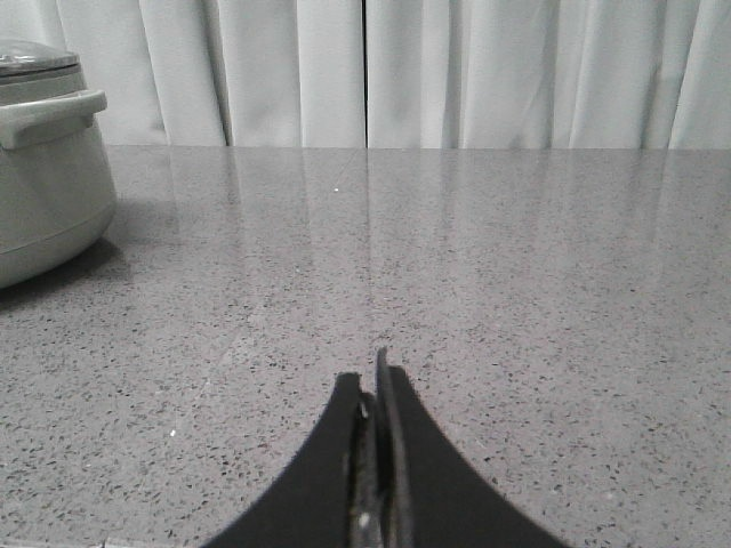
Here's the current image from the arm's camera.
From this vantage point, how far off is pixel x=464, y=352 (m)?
0.304 metres

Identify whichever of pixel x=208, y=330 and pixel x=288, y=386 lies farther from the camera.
Pixel x=208, y=330

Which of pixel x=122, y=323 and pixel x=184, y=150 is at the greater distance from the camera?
Pixel x=184, y=150

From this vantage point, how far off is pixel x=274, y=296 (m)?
0.370 metres

